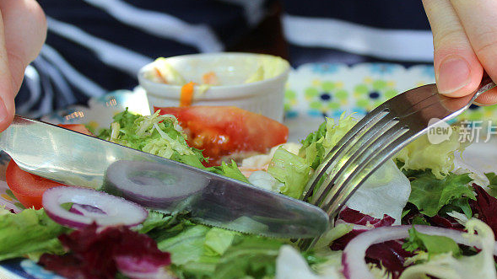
Q: Which of the metal fork and the sliced tomato seen at <227, 131> is the camera farther from?
(A) the sliced tomato
(B) the metal fork
A: A
Q: Which of the white ceramic ramekin and the metal knife is the camera farther from?
(A) the metal knife
(B) the white ceramic ramekin
A: B
Q: How long would the white ceramic ramekin be if I held it up to a ruler?
(A) 7 cm
(B) 4 cm
A: A
Q: How long is the sliced tomato seen at <227, 131> at its longest point?
(A) 6 cm
(B) 11 cm
A: A
